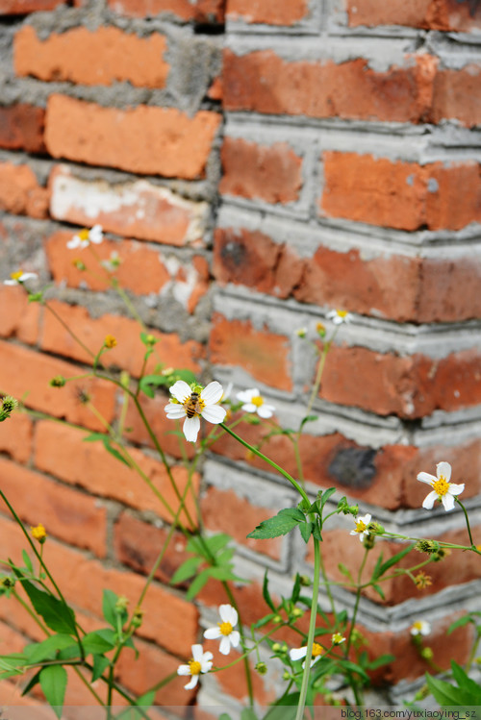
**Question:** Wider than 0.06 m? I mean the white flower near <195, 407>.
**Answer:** no

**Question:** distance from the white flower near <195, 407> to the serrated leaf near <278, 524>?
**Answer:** approx. 0.075 m

